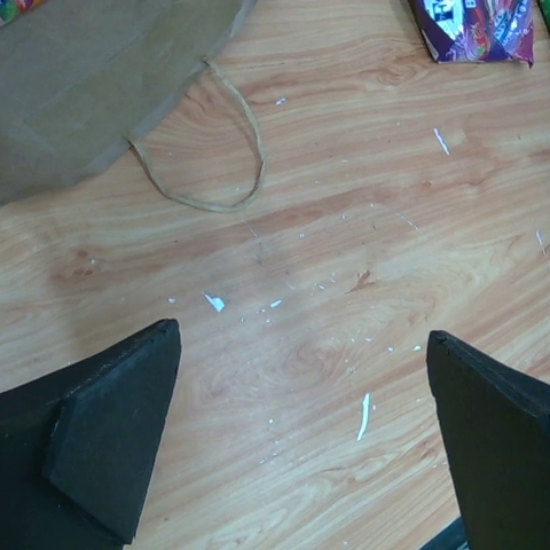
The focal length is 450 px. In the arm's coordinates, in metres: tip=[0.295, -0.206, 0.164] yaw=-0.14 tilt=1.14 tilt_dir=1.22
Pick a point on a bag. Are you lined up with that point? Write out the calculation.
Bag: pixel (38, 108)
Spot straight below the gripper: (202, 352)
Offset right in the picture: about -0.109 m
Offset up in the picture: about 0.133 m
Picture right, in the arm's axes = (cos(yaw), sin(yaw)) = (cos(-0.14), sin(-0.14)) = (0.990, -0.140)
Picture up, in the arm's axes = (-sin(yaw), cos(yaw)) = (0.140, 0.990)
Move = offset right * picture right + offset up * picture up = -0.109 * (0.990, -0.140) + 0.133 * (0.140, 0.990) = (-0.089, 0.147) m
Goal = tip + move = (0.295, -0.206) + (-0.089, 0.147) = (0.206, -0.059) m
Distance to move = sqrt((-0.089)^2 + 0.147^2) = 0.172 m
Lined up (within 0.02 m)? 0.172 >= 0.02, so no
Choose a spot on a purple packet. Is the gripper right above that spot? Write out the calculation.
Purple packet: pixel (476, 31)
Spot straight below the gripper: (202, 352)
Offset right in the picture: about 0.223 m
Offset up in the picture: about 0.302 m
Picture right, in the arm's axes = (cos(yaw), sin(yaw)) = (cos(-0.14), sin(-0.14)) = (0.990, -0.140)
Picture up, in the arm's axes = (-sin(yaw), cos(yaw)) = (0.140, 0.990)
Move = offset right * picture right + offset up * picture up = 0.223 * (0.990, -0.140) + 0.302 * (0.140, 0.990) = (0.263, 0.268) m
Goal = tip + move = (0.295, -0.206) + (0.263, 0.268) = (0.558, 0.062) m
Distance to move = sqrt(0.263^2 + 0.268^2) = 0.375 m
Lined up (within 0.02 m)? 0.375 >= 0.02, so no
